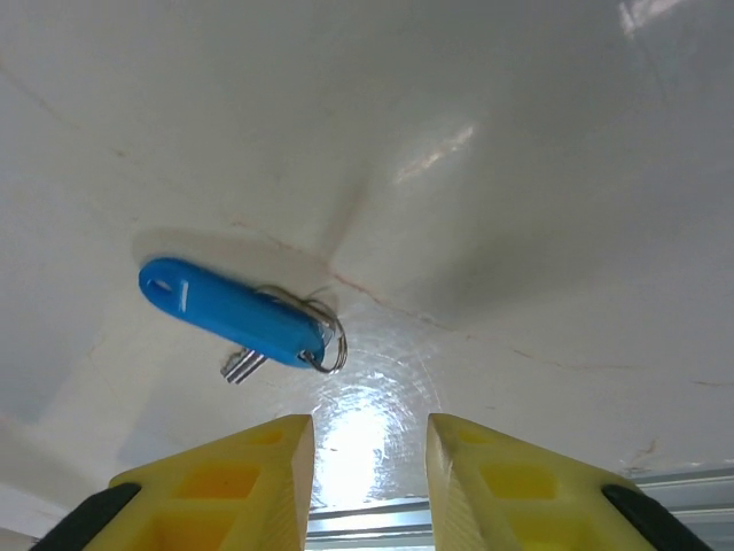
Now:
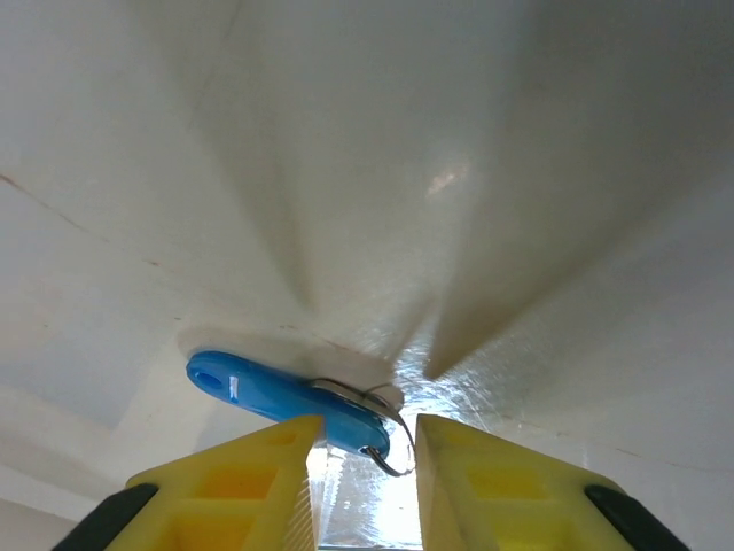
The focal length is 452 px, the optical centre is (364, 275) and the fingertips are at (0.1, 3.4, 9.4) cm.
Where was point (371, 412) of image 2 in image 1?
[309, 317]
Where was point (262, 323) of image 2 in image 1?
[215, 221]
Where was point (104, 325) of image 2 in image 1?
[61, 229]
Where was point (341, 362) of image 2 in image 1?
[284, 263]
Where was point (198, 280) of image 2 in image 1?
[160, 172]
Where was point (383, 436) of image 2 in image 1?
[319, 340]
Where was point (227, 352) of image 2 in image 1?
[180, 259]
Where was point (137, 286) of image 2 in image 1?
[100, 180]
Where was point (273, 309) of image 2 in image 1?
[226, 204]
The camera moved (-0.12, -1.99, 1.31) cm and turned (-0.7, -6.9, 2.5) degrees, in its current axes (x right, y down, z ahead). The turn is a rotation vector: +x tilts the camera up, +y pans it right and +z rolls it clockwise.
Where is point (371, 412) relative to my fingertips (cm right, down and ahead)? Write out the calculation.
Same point in image 1: (309, 317)
Lens distortion: small
With the camera's turn undone = (309, 317) rotated by (0.7, 6.9, -2.5) degrees = (365, 312)
Shift in y = 312 - 412 = -100 px
Pixels from centre = 312 - 275 = 37 px
Depth = (focal length * move down - pixels from centre * move ahead) / shift = (452 * (-1.99) - 37 * 1.31) / (-100) = (-899.48 - 48.47) / (-100) = -947.95 / (-100) = 9.5 cm
Right of the camera = (x - centre x) * depth / focal length = (371 - 364) * 9.5 / 452 = 0.1 cm
Down from the camera = (y - centre y) * depth / focal length = (412 - 275) * 9.5 / 452 = 2.9 cm
From the fingertips = (right, down, depth) - fingertips = (0.1, 2.9, 9.5) - (0.1, 3.4, 9.4) = (0.0, -0.5, 0.1) cm
If I closed now, would that point be between the fingertips? yes
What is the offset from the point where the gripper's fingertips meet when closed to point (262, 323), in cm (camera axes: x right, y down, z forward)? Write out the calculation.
Same point in image 1: (215, 221)
Lens distortion: small
With the camera's turn undone = (215, 221) rotated by (0.7, 6.9, -2.5) degrees = (271, 222)
Shift in y = 222 - 323 = -101 px
Pixels from centre = 222 - 275 = -53 px
Depth = (focal length * move down - pixels from centre * move ahead) / shift = (452 * (-1.99) - (-53) * 1.31) / (-101) = (-899.48 - (-69.43)) / (-101) = -830.05 / (-101) = 8.2 cm
Right of the camera = (x - centre x) * depth / focal length = (262 - 364) * 8.2 / 452 = -1.9 cm
Down from the camera = (y - centre y) * depth / focal length = (323 - 275) * 8.2 / 452 = 0.9 cm
From the fingertips = (right, down, depth) - fingertips = (-1.9, 0.9, 8.2) - (0.1, 3.4, 9.4) = (-2.0, -2.5, -1.2) cm
If I closed now, would that point be between the fingertips? no
